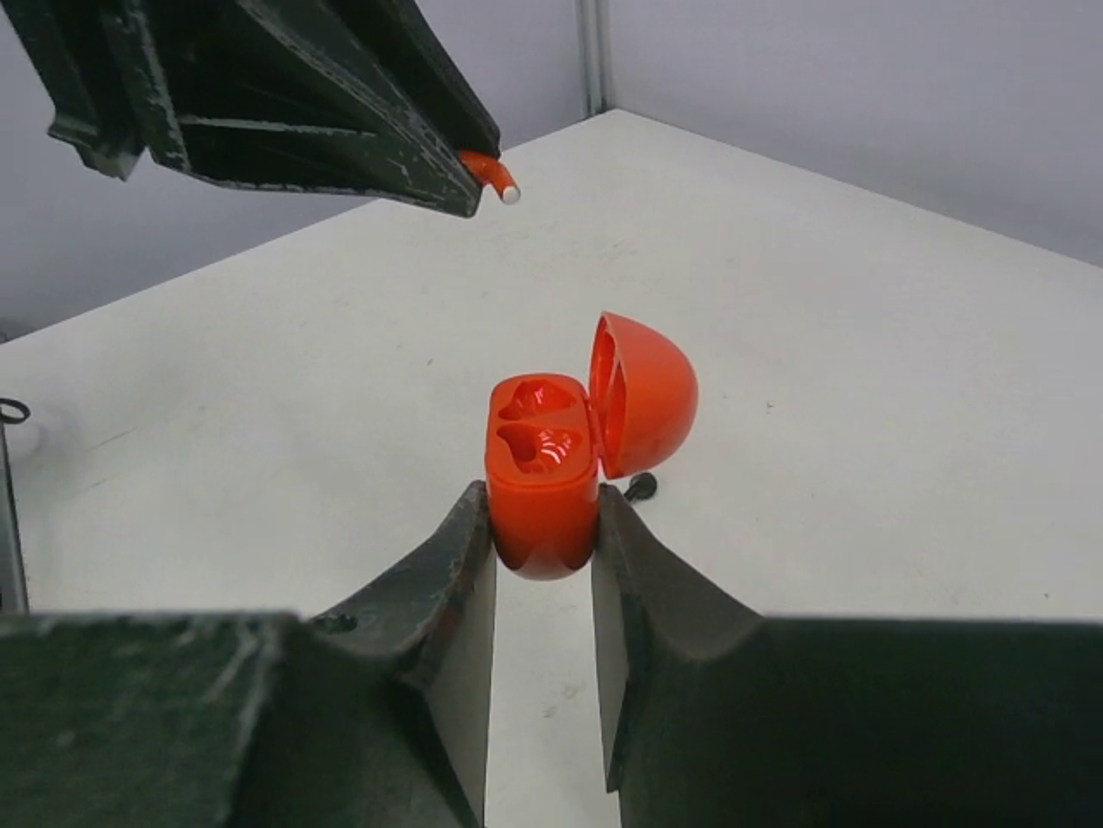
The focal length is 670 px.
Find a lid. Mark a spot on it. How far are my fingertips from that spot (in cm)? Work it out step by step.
Where the fingertips would meet: pixel (547, 498), depth: about 14.9 cm
Lid: pixel (647, 394), depth: about 11.1 cm
Ahead = object depth - fingertip depth = 11.1 - 14.9 = -3.8 cm
Right of the fingertips: about 1.7 cm
Down from the fingertips: about -2.2 cm
Total distance = sqrt(ahead^2 + right^2 + down^2) = sqrt((-3.8)^2 + 1.7^2 + (-2.2)^2) = 4.7 cm
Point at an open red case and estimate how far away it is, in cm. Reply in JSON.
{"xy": [538, 457], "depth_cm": 12.6}
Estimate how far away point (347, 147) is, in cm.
18.1
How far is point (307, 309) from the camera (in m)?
0.556
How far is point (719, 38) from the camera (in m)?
0.689
